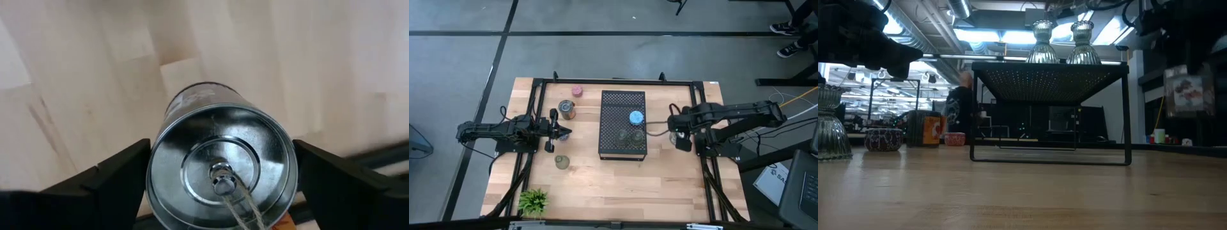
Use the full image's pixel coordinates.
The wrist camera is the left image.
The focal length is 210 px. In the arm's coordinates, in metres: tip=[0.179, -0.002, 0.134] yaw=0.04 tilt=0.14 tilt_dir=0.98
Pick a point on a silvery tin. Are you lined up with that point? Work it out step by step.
Silvery tin: pixel (219, 172)
Spot straight below the gripper: (223, 150)
Gap right in the image ≈ -0.005 m
Gap up in the image ≈ -0.003 m
Image right, in the arm's axes = (cos(yaw), sin(yaw)) = (cos(0.04), sin(0.04)) = (0.999, 0.040)
Image up, in the arm's axes = (-sin(yaw), cos(yaw)) = (-0.040, 0.999)
Move = gap right * image right + gap up * image up = -0.005 * (0.999, 0.040) + (-0.003) * (-0.040, 0.999) = (-0.005, -0.003) m
New position = tip + move = (0.179, -0.002) + (-0.005, -0.003) = (0.174, -0.005) m
Distance to move = sqrt((-0.005)^2 + (-0.003)^2) = 0.006 m
Lined up (within 0.02 m)? 0.006 < 0.02, so yes
